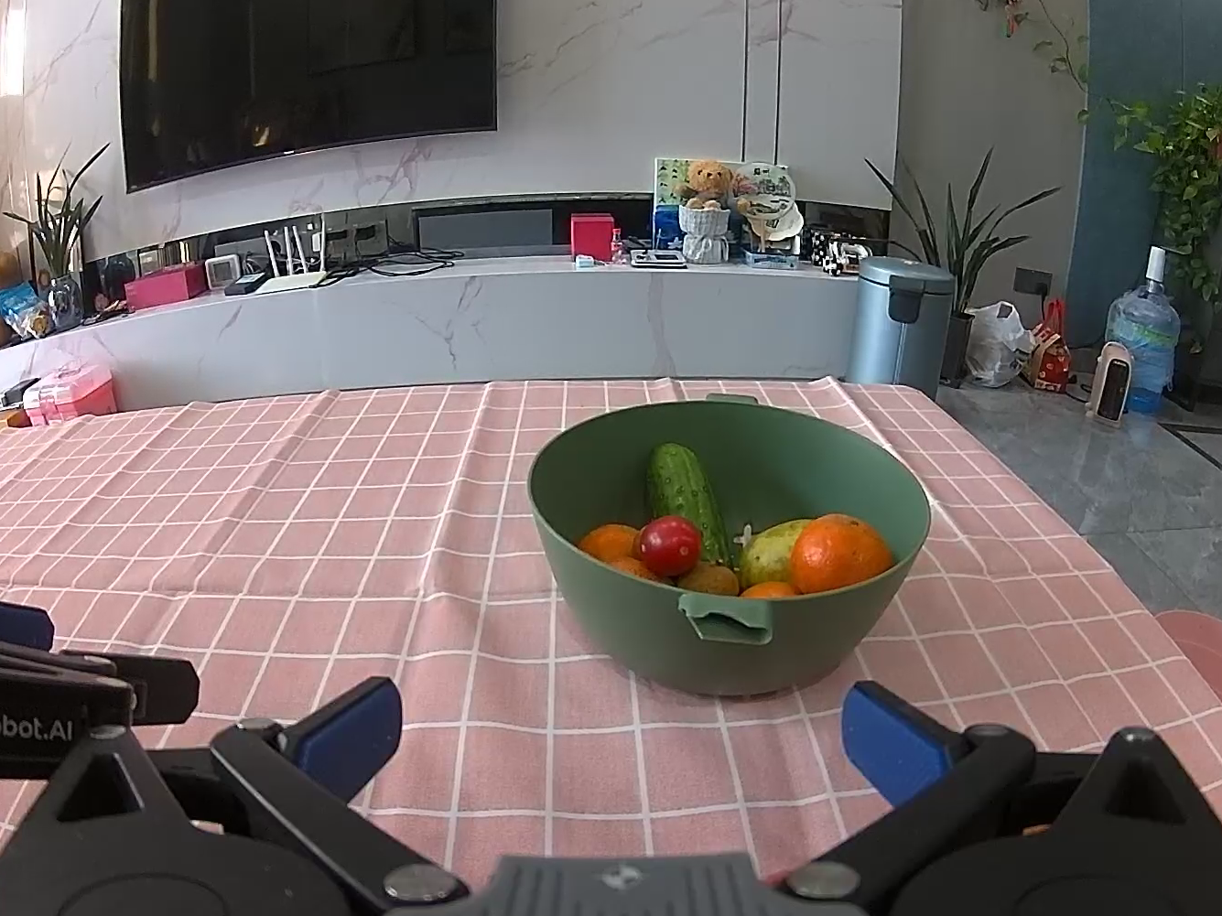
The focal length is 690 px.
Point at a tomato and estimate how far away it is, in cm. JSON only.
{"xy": [668, 546], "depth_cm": 28.5}
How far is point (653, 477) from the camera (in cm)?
37.3
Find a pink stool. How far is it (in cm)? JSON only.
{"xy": [1202, 633], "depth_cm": 55.3}
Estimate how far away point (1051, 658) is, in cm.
31.4
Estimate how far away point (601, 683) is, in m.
0.311
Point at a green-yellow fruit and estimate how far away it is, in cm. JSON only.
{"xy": [764, 559], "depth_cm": 30.8}
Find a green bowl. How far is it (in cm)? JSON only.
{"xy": [774, 464], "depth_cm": 39.6}
